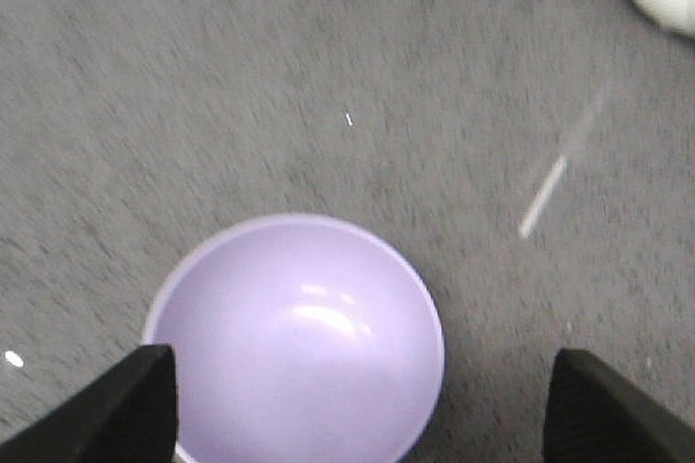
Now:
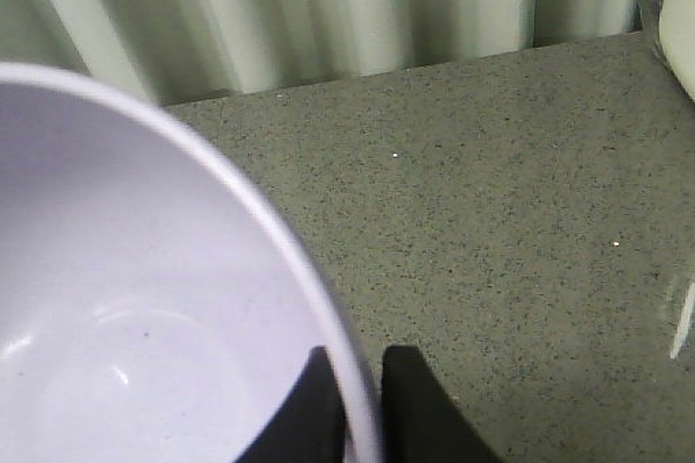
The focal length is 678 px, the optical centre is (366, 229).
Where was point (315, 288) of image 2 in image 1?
moved
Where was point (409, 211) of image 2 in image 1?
[306, 33]
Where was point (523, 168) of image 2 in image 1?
[435, 8]
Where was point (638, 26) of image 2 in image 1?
out of view
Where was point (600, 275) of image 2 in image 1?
[501, 130]
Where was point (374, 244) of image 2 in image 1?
[262, 63]
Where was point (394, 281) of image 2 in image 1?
[282, 106]
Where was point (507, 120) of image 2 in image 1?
out of view
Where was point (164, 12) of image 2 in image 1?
out of view
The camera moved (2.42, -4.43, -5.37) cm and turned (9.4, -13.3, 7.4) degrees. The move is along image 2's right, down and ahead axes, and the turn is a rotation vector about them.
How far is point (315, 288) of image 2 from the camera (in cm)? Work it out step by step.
In image 1: it moved, so can't triangulate
Depth by eye ≈ 10.3 cm
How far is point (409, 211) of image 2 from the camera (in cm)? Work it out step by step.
In image 1: (306, 33)
Lens distortion: small
Corrected for the turn = (306, 33) rotated by (-9.4, 13.3, -7.4) degrees = (446, 148)
Disparity in y = 148 − 211 = -63 px
Pixels from centre = 148 − 229 = -81 px
Depth = (focal length × move down − pixels from centre × move ahead) ÷ disparity = (678 × (-4.43) − (-81) × (-5.37)) ÷ (-63) = (-3003.54 − 434.97) ÷ (-63) = -3438.51 ÷ (-63) = 54.6 cm
